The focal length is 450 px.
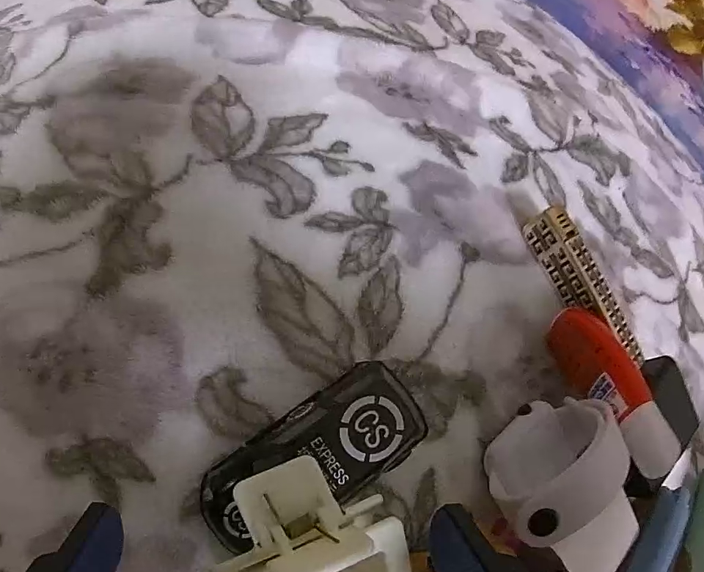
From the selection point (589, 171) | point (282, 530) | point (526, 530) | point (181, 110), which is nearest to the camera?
point (282, 530)

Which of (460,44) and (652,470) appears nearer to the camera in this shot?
(652,470)

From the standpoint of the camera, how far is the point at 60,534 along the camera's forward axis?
4.01 inches

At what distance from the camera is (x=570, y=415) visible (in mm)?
156

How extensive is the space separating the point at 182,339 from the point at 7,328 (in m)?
0.064

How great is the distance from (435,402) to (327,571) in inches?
3.18

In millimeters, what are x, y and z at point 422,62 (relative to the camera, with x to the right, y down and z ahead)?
(39, -115, 208)

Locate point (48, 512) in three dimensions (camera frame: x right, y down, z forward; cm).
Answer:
(-9.4, 6.7, 10.3)

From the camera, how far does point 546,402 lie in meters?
0.162

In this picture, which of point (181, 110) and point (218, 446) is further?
point (181, 110)

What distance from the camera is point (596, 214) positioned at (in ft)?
0.745

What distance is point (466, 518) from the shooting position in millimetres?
96

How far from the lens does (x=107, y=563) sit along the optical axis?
0.079 m

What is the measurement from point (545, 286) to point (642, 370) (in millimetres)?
59

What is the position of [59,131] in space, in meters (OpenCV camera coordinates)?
(-0.118, -0.074, 0.155)

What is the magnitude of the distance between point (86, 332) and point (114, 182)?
0.061 metres

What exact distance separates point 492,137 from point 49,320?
8.59 inches

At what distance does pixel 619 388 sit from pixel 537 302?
5.5cm

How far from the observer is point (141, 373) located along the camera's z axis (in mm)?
130

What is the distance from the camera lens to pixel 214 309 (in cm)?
14.5

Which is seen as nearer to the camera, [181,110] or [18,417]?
[18,417]

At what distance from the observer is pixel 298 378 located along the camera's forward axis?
145mm

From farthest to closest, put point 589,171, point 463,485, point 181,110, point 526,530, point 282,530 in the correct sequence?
1. point 589,171
2. point 181,110
3. point 463,485
4. point 526,530
5. point 282,530
